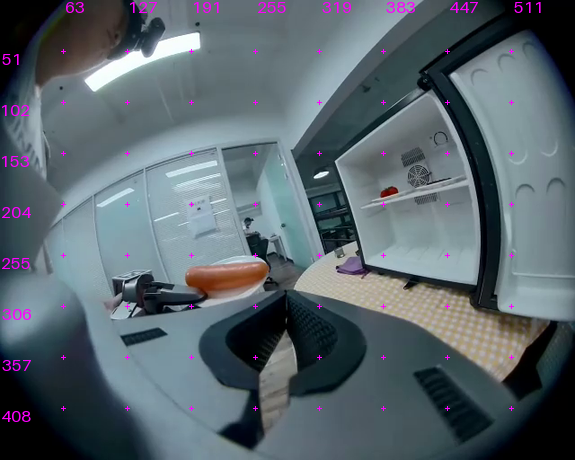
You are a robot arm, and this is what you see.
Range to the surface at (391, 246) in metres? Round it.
About 0.5 metres

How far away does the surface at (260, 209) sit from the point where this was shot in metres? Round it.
About 3.8 metres

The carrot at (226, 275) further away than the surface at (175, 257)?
No

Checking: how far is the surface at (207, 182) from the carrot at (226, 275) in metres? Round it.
About 1.7 metres

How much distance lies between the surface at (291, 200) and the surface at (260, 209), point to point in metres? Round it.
About 1.9 metres

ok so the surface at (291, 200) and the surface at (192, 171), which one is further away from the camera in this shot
The surface at (291, 200)

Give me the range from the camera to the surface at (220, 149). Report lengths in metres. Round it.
About 1.5 metres

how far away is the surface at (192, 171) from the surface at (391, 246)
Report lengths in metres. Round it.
About 2.0 metres

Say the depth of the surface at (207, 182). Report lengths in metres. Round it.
About 1.5 metres

